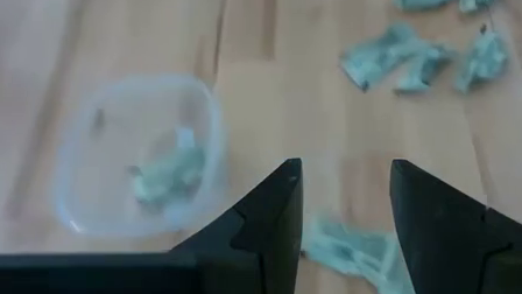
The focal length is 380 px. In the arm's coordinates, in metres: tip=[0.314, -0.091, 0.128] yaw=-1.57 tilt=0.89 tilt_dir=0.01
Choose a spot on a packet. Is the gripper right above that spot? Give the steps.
Packet: pixel (347, 246)
Spot straight below the gripper: (335, 253)
Offset right in the image ≈ 0.007 m
Offset up in the image ≈ 0.003 m
Image right, in the arm's axes = (cos(yaw), sin(yaw)) = (cos(-1.57), sin(-1.57)) = (0.001, -1.000)
Image up, in the arm's axes = (-sin(yaw), cos(yaw)) = (1.000, 0.001)
Move = offset right × image right + offset up × image up = 0.007 × (0.001, -1.000) + 0.003 × (1.000, 0.001) = (0.003, -0.007) m
New position = tip + move = (0.314, -0.091) + (0.003, -0.007) = (0.317, -0.098) m
Length of the move = √(0.003² + (-0.007)²) = 0.008 m
Lined up (within 0.02 m)? 0.008 < 0.02, so yes
